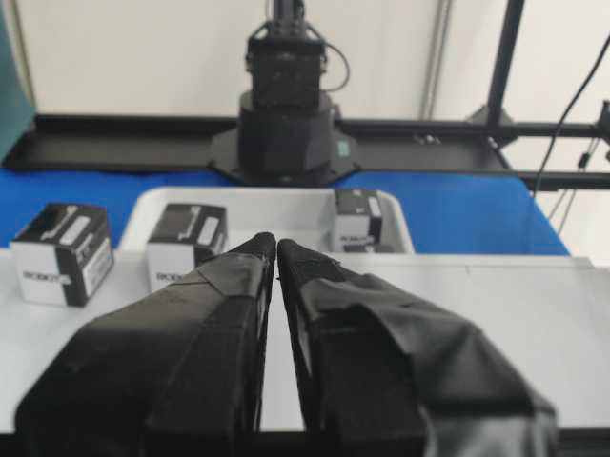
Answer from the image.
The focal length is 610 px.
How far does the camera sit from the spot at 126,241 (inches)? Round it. Approx. 22 inches.
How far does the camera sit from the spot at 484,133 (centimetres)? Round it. Approx. 89 centimetres.
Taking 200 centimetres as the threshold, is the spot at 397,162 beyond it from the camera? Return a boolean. False
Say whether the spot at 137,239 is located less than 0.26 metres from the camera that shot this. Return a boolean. False
